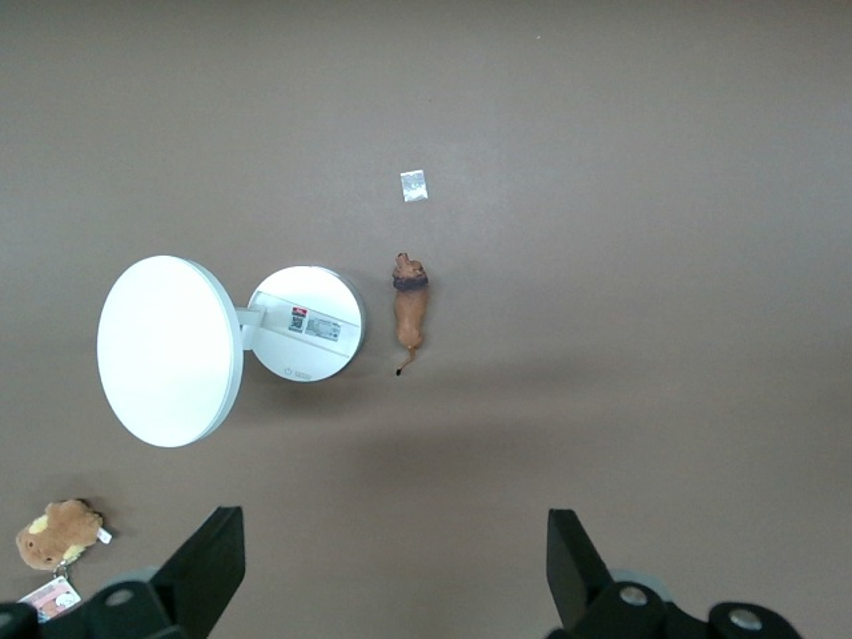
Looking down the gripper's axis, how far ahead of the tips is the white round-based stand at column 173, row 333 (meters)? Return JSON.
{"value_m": 0.146}
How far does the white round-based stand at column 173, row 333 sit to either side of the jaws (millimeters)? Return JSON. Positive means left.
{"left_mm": 143}
